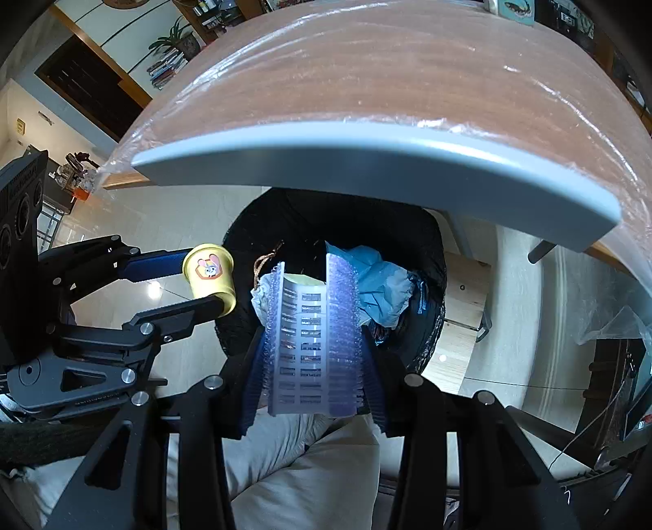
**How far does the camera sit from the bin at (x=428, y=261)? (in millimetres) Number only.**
225

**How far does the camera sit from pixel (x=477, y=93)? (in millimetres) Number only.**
93

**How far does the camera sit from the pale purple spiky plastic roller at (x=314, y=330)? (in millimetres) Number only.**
105

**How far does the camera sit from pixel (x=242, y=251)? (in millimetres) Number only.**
286

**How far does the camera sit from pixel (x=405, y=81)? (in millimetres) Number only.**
110

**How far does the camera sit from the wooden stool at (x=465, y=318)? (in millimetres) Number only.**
371

